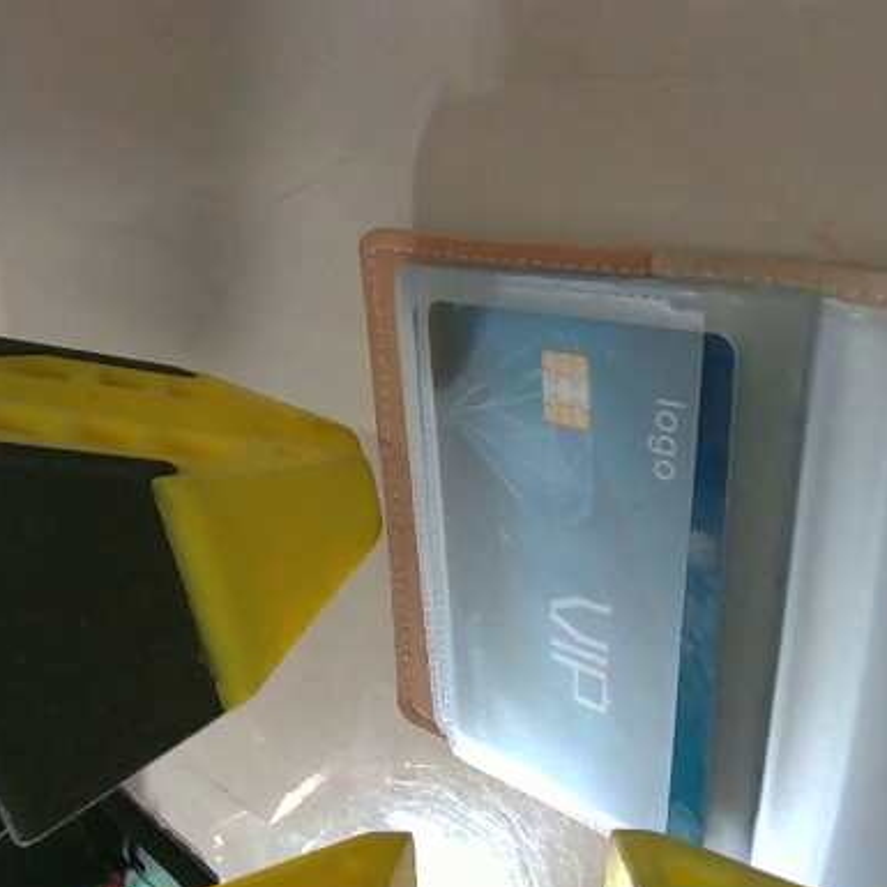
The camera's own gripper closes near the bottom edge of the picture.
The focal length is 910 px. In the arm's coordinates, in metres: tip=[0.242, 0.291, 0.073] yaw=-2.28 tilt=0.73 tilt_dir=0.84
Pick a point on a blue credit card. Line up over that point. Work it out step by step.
Blue credit card: pixel (584, 427)
Spot straight below the gripper: (747, 679)
Gap right in the image ≈ -0.028 m
Gap up in the image ≈ 0.031 m
Image right, in the arm's axes = (cos(yaw), sin(yaw)) = (cos(-2.28), sin(-2.28)) = (-0.651, -0.759)
Image up, in the arm's axes = (-sin(yaw), cos(yaw)) = (0.759, -0.651)
Move = gap right × image right + gap up × image up = -0.028 × (-0.651, -0.759) + 0.031 × (0.759, -0.651) = (0.042, 0.001) m
New position = tip + move = (0.242, 0.291) + (0.042, 0.001) = (0.284, 0.292) m
Length of the move = √(0.042² + 0.001²) = 0.042 m
Lined up to begin with (within 0.02 m)? 0.042 ≥ 0.02, so no
